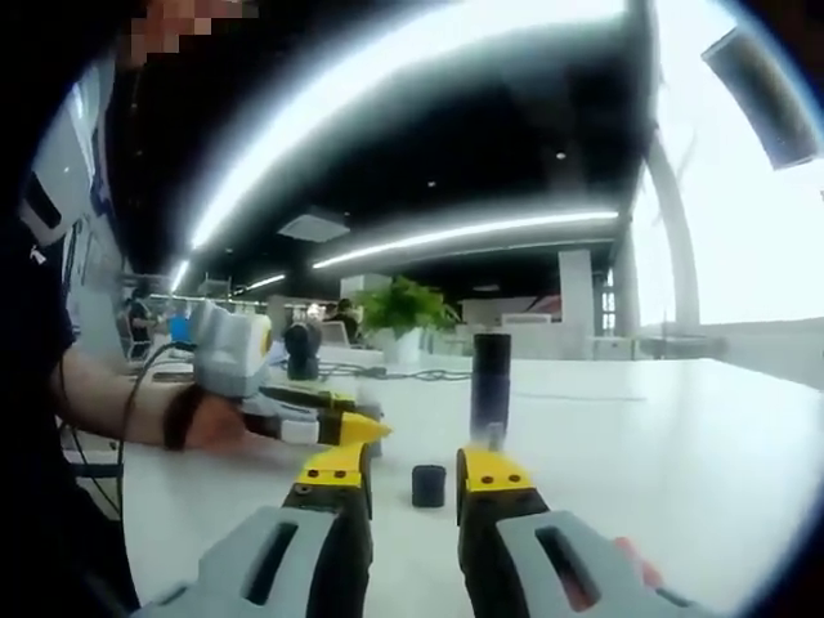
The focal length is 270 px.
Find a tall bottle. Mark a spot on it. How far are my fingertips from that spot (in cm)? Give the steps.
Where the fingertips would meet: pixel (446, 430), depth ≈ 12.8 cm
Tall bottle: pixel (491, 384), depth ≈ 21.8 cm
Ahead = object depth - fingertip depth = 21.8 - 12.8 = 9.0 cm
Right of the fingertips ≈ 4.4 cm
Down from the fingertips ≈ -0.2 cm
Distance = sqrt(ahead^2 + right^2 + down^2) = sqrt(9.0^2 + 4.4^2 + (-0.2)^2) = 10.0 cm
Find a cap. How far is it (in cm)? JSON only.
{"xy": [429, 484], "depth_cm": 16.5}
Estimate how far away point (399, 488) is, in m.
0.186
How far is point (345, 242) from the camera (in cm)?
459.2
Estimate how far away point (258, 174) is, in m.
2.451
